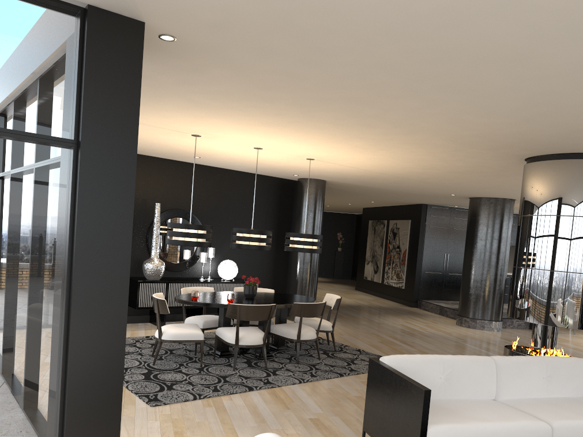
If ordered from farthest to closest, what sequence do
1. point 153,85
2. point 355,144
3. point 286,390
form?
point 355,144
point 286,390
point 153,85

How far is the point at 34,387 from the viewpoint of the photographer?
267cm

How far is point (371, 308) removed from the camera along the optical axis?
41.0 feet

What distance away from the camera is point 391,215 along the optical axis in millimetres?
14953

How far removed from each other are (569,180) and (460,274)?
860cm

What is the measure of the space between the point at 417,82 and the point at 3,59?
8.08 feet

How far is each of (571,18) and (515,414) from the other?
2527 mm

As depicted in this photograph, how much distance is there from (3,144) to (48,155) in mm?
210

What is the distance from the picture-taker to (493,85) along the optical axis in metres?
3.47

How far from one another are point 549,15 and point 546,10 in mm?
58

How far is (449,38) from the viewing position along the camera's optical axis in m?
2.79

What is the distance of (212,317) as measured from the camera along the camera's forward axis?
681cm

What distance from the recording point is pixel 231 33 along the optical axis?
2.96m

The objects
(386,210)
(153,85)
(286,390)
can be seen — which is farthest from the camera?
(386,210)

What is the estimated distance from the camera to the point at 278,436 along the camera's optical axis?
6.39 ft

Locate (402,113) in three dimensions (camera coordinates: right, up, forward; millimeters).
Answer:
(939, 876, 4407)

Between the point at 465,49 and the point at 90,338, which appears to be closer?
the point at 90,338

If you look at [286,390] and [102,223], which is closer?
[102,223]

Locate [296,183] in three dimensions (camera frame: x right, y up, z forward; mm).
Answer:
(91, 696, 10249)

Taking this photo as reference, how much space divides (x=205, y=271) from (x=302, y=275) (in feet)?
6.11

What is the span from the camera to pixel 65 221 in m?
2.76

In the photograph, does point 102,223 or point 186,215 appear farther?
point 186,215

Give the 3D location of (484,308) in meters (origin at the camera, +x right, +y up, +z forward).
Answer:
(3.99, -1.85, 10.40)
